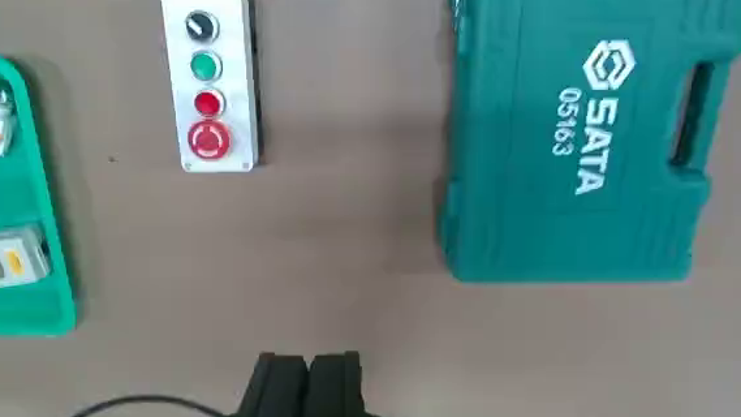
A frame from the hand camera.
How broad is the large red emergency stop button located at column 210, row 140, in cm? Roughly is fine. 4cm
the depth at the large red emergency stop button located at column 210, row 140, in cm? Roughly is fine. 47cm
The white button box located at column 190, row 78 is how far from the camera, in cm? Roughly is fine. 46cm
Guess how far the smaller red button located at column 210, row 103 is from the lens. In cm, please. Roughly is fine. 46cm
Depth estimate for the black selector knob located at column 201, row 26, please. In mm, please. 437mm
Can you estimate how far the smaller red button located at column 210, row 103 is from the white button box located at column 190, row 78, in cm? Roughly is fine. 3cm
